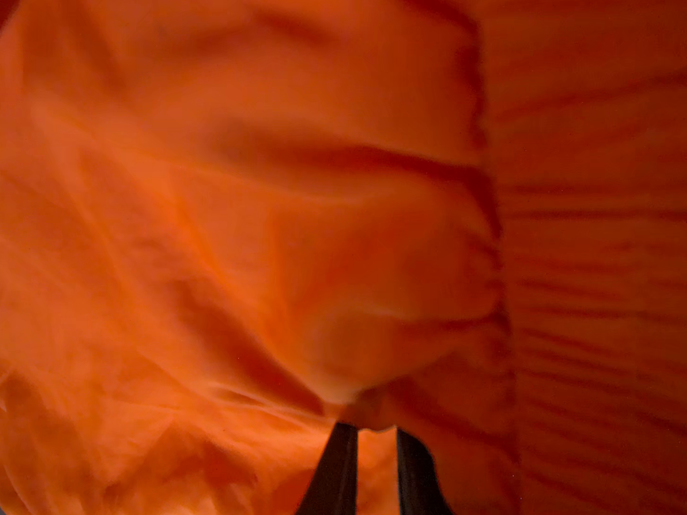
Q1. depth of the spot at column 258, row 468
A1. I'd estimate 5.3 inches.

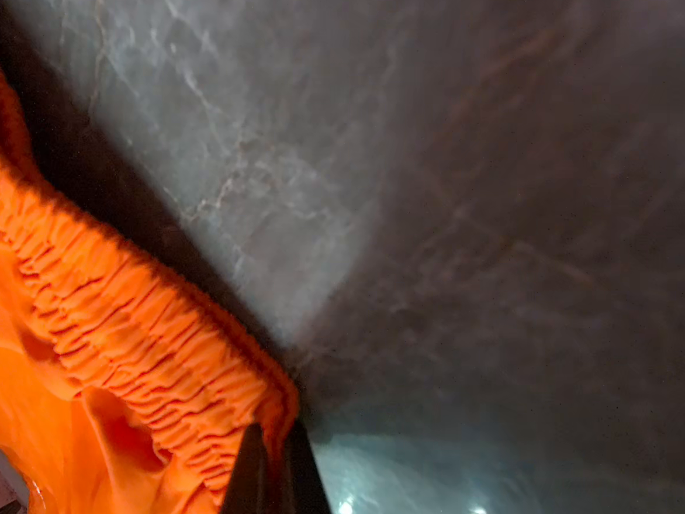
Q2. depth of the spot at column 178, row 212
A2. I'd estimate 3.3 inches.

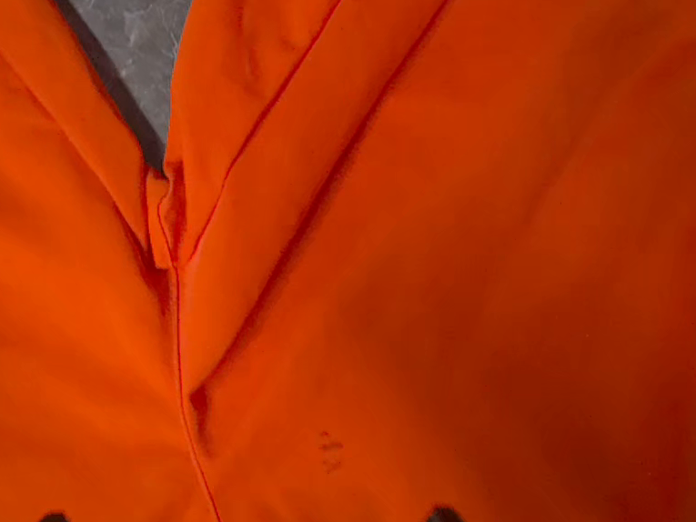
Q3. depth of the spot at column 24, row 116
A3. I'd estimate 8.4 inches.

